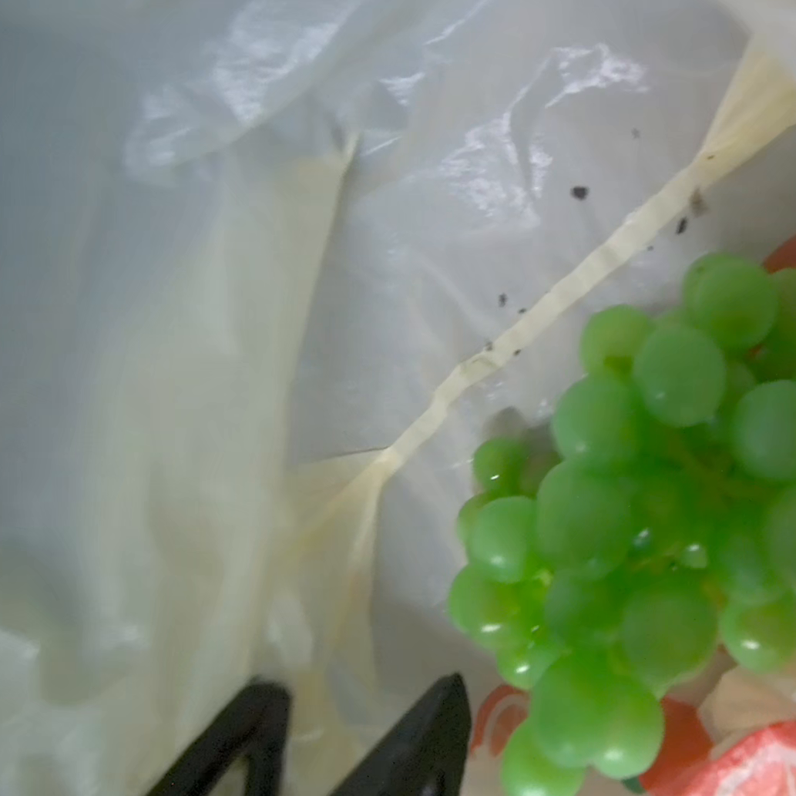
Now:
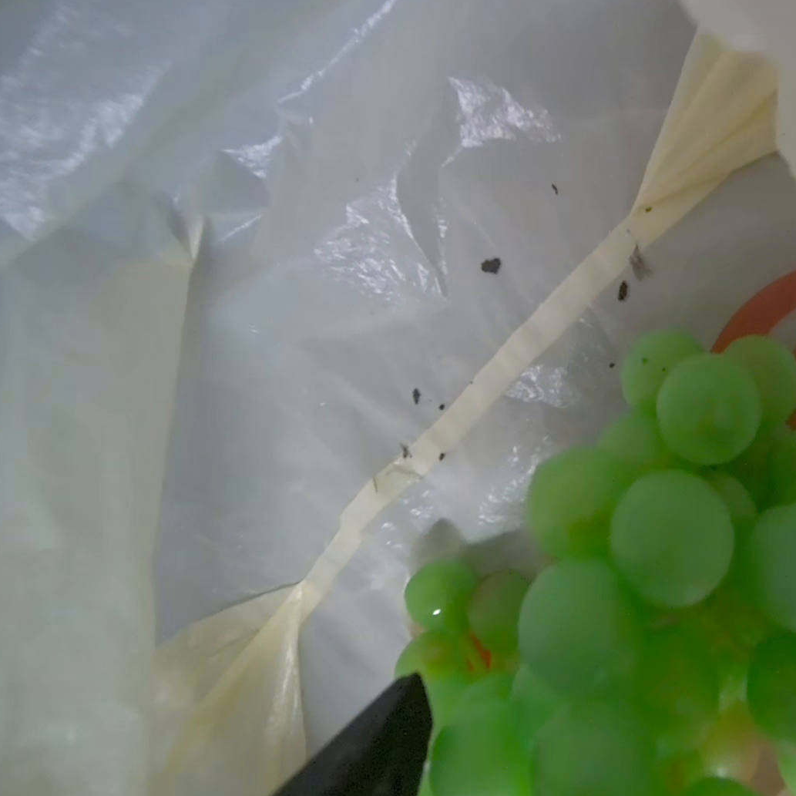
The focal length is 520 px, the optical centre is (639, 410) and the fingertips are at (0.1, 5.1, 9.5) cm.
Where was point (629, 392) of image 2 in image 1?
[677, 301]
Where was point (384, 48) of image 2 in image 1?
[511, 8]
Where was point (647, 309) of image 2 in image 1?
[701, 242]
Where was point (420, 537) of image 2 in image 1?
[491, 417]
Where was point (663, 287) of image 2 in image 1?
[716, 224]
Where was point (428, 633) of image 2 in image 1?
[485, 493]
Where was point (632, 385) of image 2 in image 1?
[682, 298]
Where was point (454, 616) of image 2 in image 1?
[507, 481]
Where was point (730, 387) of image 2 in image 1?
[753, 286]
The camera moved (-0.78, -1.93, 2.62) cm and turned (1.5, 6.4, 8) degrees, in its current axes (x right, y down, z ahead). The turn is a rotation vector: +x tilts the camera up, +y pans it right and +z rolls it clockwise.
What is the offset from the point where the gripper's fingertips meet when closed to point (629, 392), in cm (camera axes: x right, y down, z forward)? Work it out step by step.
Same point in image 1: (677, 301)
Lens distortion: small, but non-square pixels can throw off triangulation
Depth by eye ≈ 11.4 cm
Right of the camera = (x − centre x) × depth ÷ focal length = (629 − 639) × 11.4 ÷ 520 = -0.2 cm
Down from the camera = (y − centre y) × depth ÷ focal length = (392 − 410) × 11.4 ÷ 520 = -0.4 cm
From the fingertips = (right, down, depth) − fingertips = (-0.2, -0.4, 11.4) − (0.1, 5.1, 9.5) = (-0.3, -5.5, 1.9) cm
Between the fingers? no
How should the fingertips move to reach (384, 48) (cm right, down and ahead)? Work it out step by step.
Same point in image 1: (511, 8)
Lens distortion: small, but non-square pixels can throw off triangulation
Depth by eye ≈ 12.9 cm
Right of the camera ≈ -6.4 cm
Down from the camera ≈ -8.4 cm
From the fingertips = (right, down, depth) − fingertips = (-6.4, -8.4, 12.9) − (0.1, 5.1, 9.5) = (-6.5, -13.5, 3.4) cm
Between the fingers? no
